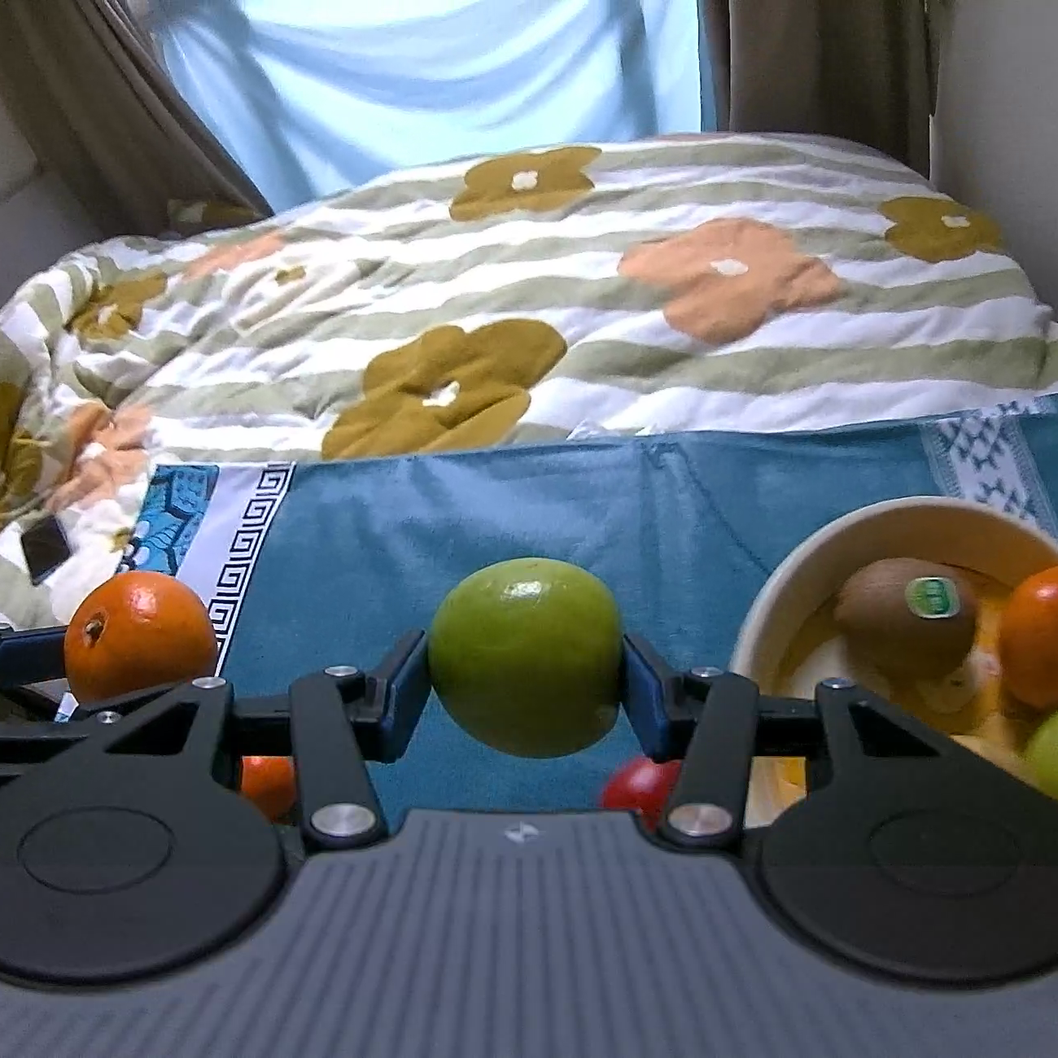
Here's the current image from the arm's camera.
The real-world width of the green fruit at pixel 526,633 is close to 4 cm.
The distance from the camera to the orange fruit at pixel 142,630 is 14 cm.
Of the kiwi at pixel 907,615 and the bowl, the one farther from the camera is the bowl.
